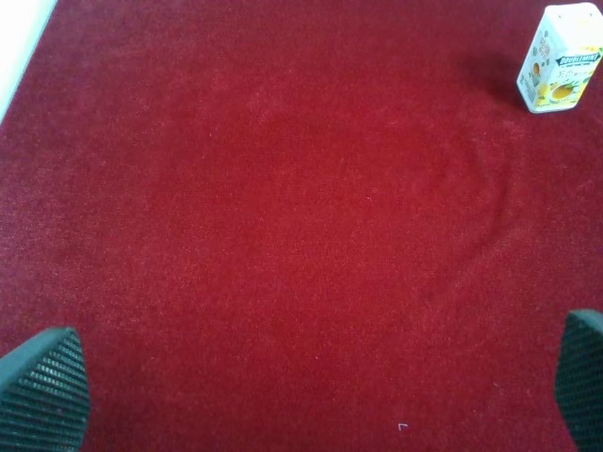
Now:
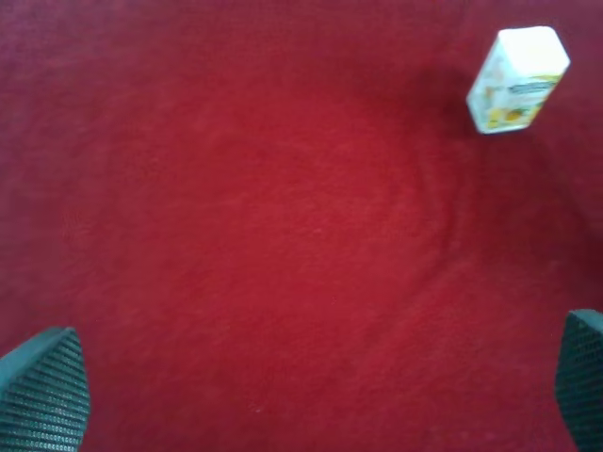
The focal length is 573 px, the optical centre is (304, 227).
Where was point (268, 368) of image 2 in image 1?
[324, 323]
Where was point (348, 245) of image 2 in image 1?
[400, 212]
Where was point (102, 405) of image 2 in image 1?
[159, 353]
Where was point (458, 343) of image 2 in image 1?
[516, 304]
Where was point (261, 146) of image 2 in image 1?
[312, 123]
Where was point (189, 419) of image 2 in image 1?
[245, 368]
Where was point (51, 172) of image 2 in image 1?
[113, 145]
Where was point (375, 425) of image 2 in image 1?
[434, 380]
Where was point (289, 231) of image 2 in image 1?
[341, 198]
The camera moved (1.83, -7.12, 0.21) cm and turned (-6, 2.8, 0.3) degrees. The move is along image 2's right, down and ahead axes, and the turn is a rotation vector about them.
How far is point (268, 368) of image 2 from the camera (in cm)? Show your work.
Match in image 1: (324, 323)
Lens distortion: small
With the camera's turn undone = (324, 323) rotated by (6, -2.8, -0.3) degrees = (296, 262)
Disparity in y = 262 - 368 = -106 px
Pixels from centre = 262 - 227 = 35 px
Depth = (focal length × move down - pixels from centre × move ahead) / disparity = (573 × (-7.12) - 35 × 0.21) / (-106) = (-4079.76 - 7.35) / (-106) = -4087.11 / (-106) = 38.6 cm
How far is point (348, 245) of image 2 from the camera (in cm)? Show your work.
Match in image 1: (400, 212)
Lens distortion: small
With the camera's turn undone = (400, 212) rotated by (6, -2.8, -0.3) degrees = (372, 151)
Disparity in y = 151 - 245 = -94 px
Pixels from centre = 151 - 227 = -76 px
Depth = (focal length × move down - pixels from centre × move ahead) / disparity = (573 × (-7.12) - (-76) × 0.21) / (-94) = (-4079.76 - (-15.96)) / (-94) = -4063.8 / (-94) = 43.2 cm
